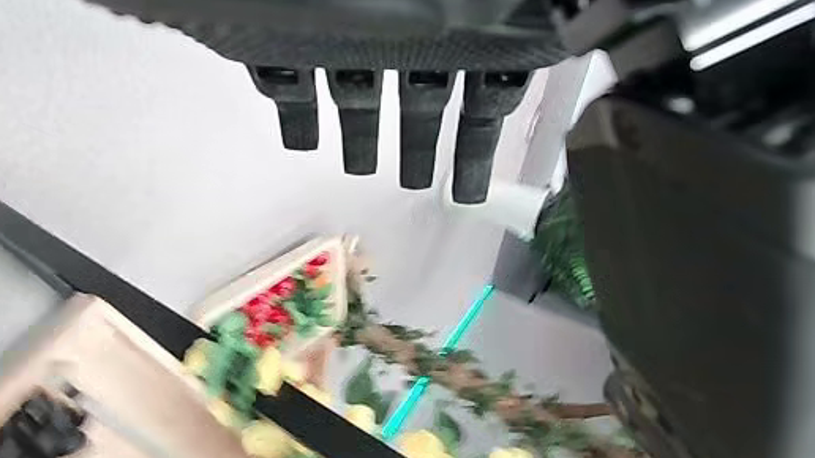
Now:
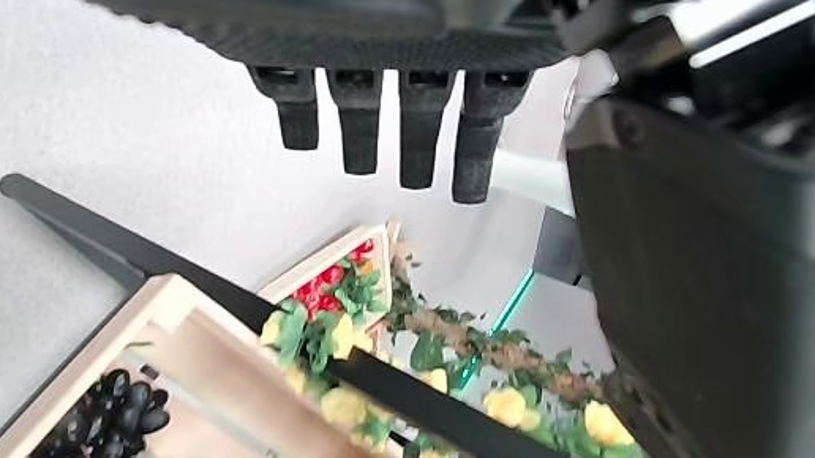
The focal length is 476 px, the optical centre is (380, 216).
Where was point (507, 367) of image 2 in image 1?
[454, 386]
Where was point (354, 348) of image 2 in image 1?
[282, 381]
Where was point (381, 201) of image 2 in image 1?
[342, 212]
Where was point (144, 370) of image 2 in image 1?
[64, 389]
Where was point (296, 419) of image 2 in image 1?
[223, 444]
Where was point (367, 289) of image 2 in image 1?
[317, 303]
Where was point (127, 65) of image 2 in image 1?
[78, 63]
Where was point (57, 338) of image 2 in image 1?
out of view
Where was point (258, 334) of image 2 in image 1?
[181, 362]
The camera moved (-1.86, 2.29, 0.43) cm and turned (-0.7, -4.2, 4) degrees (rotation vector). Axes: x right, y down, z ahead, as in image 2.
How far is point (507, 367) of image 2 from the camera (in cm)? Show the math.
In image 1: (454, 386)
Lens distortion: small
With the camera's turn undone = (454, 386) rotated by (0.7, 4.2, -4) degrees = (501, 375)
Disparity in y = 375 - 367 = 8 px, too small to triangulate
Estimated depth ≈ 105.0 cm
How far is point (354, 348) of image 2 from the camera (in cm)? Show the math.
In image 1: (282, 381)
Lens distortion: small
With the camera's turn undone = (282, 381) rotated by (0.7, 4.2, -4) degrees = (329, 378)
Disparity in y = 378 - 348 = 30 px
Pixels from centre = 378 - 216 = 162 px
Depth = (focal length × move down - pixels from centre × move ahead) / disparity = (476 × 2.29 - 162 × 0.43) / 30 = (1090.04 - 69.66) / 30 = 1020.38 / 30 = 34.0 cm
